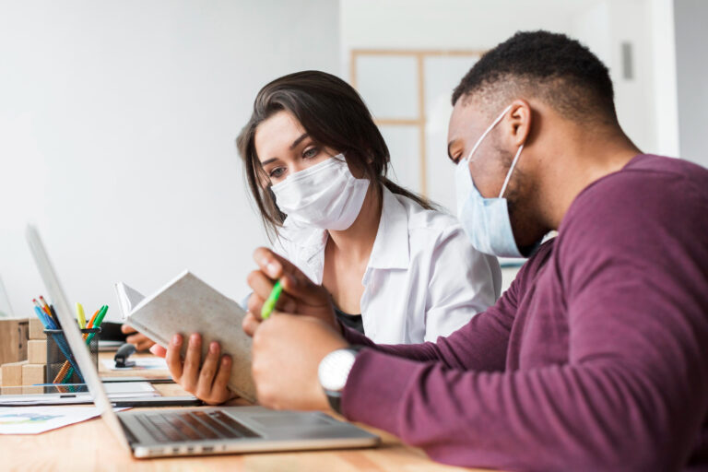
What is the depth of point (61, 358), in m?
1.353
